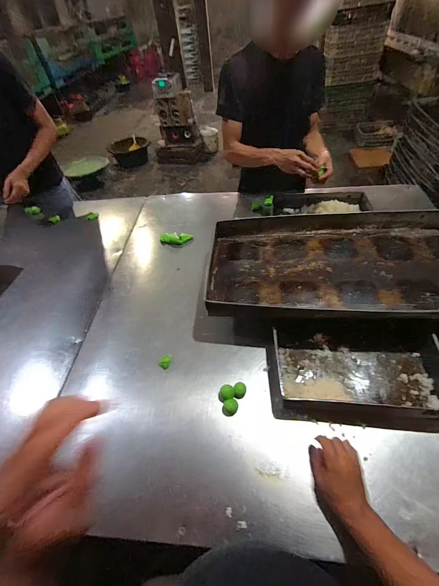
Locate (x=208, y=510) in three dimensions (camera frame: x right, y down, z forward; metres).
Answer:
(-0.022, 0.426, 0.519)

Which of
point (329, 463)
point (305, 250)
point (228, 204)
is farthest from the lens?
point (228, 204)

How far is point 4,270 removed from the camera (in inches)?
47.98

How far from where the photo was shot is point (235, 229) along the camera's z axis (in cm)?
92.5

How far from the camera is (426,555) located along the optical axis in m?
0.453

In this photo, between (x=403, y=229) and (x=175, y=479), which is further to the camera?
(x=403, y=229)

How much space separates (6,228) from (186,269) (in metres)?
1.126

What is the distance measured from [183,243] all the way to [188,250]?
61 mm

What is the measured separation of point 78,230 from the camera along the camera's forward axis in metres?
1.600

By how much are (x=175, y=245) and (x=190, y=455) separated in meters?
0.731

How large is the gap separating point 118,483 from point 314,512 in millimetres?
387

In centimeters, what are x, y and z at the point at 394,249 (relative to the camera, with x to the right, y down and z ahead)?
(54.4, -13.4, 82.2)

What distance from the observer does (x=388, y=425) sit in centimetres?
58.3

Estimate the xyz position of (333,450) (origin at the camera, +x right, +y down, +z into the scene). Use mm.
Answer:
(227, 311, 525)

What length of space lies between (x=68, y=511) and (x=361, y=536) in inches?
20.37

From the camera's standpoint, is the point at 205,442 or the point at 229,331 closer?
the point at 205,442

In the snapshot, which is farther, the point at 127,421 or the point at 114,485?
the point at 127,421

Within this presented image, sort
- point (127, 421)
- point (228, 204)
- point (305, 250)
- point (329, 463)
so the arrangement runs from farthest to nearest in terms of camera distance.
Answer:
point (228, 204) > point (305, 250) > point (127, 421) > point (329, 463)

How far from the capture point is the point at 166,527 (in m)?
0.502

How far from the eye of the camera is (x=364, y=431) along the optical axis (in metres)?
0.580

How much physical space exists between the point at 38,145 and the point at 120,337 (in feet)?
3.590

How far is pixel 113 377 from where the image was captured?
71.8cm

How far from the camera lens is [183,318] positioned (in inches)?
31.99
